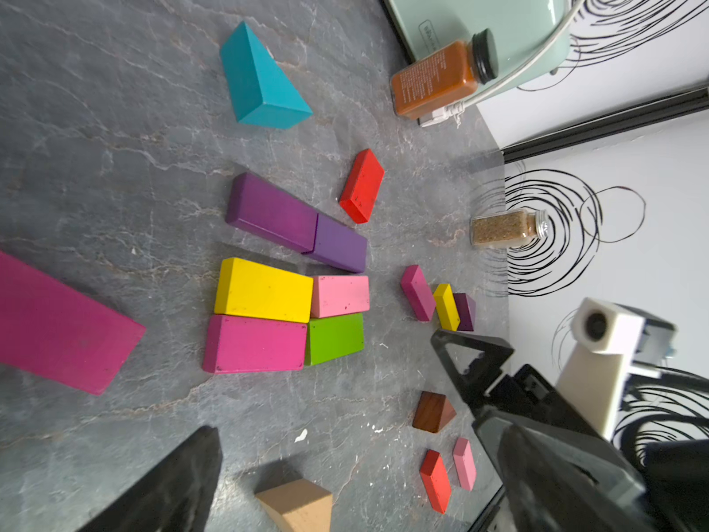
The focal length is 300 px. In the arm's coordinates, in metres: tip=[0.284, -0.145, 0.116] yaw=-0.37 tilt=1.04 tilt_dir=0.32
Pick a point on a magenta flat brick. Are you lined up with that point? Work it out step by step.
Magenta flat brick: pixel (253, 342)
Spot straight below the gripper: (197, 384)
Error right in the image ≈ 0.022 m
Error up in the image ≈ 0.019 m
Image right, in the arm's axes = (cos(yaw), sin(yaw)) = (cos(-0.37), sin(-0.37)) = (0.932, -0.362)
Image up, in the arm's axes = (-sin(yaw), cos(yaw)) = (0.362, 0.932)
Move = error right · image right + error up · image up = 0.022 · (0.932, -0.362) + 0.019 · (0.362, 0.932) = (0.027, 0.010) m
New position = tip + move = (0.284, -0.145) + (0.027, 0.010) = (0.311, -0.135) m
Length of the move = √(0.027² + 0.010²) = 0.029 m
Lined up (within 0.02 m)? 0.029 ≥ 0.02, so no
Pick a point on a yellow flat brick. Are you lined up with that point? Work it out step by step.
Yellow flat brick: pixel (263, 289)
Spot straight below the gripper: (197, 384)
Error right in the image ≈ 0.028 m
Error up in the image ≈ 0.049 m
Image right, in the arm's axes = (cos(yaw), sin(yaw)) = (cos(-0.37), sin(-0.37)) = (0.932, -0.362)
Image up, in the arm's axes = (-sin(yaw), cos(yaw)) = (0.362, 0.932)
Move = error right · image right + error up · image up = 0.028 · (0.932, -0.362) + 0.049 · (0.362, 0.932) = (0.044, 0.036) m
New position = tip + move = (0.284, -0.145) + (0.044, 0.036) = (0.328, -0.109) m
Length of the move = √(0.044² + 0.036²) = 0.057 m
Lined up (within 0.02 m)? 0.057 ≥ 0.02, so no
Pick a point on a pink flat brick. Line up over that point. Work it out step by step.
Pink flat brick: pixel (340, 296)
Spot straight below the gripper: (197, 384)
Error right in the image ≈ 0.097 m
Error up in the image ≈ 0.046 m
Image right, in the arm's axes = (cos(yaw), sin(yaw)) = (cos(-0.37), sin(-0.37)) = (0.932, -0.362)
Image up, in the arm's axes = (-sin(yaw), cos(yaw)) = (0.362, 0.932)
Move = error right · image right + error up · image up = 0.097 · (0.932, -0.362) + 0.046 · (0.362, 0.932) = (0.107, 0.008) m
New position = tip + move = (0.284, -0.145) + (0.107, 0.008) = (0.391, -0.137) m
Length of the move = √(0.107² + 0.008²) = 0.107 m
Already lined up (within 0.02 m)? 0.107 ≥ 0.02, so no
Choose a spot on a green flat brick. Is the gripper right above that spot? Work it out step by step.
Green flat brick: pixel (334, 337)
Spot straight below the gripper: (197, 384)
Error right in the image ≈ 0.091 m
Error up in the image ≈ 0.017 m
Image right, in the arm's axes = (cos(yaw), sin(yaw)) = (cos(-0.37), sin(-0.37)) = (0.932, -0.362)
Image up, in the arm's axes = (-sin(yaw), cos(yaw)) = (0.362, 0.932)
Move = error right · image right + error up · image up = 0.091 · (0.932, -0.362) + 0.017 · (0.362, 0.932) = (0.091, -0.017) m
New position = tip + move = (0.284, -0.145) + (0.091, -0.017) = (0.375, -0.162) m
Length of the move = √(0.091² + (-0.017)²) = 0.093 m
Lined up (within 0.02 m)? 0.093 ≥ 0.02, so no
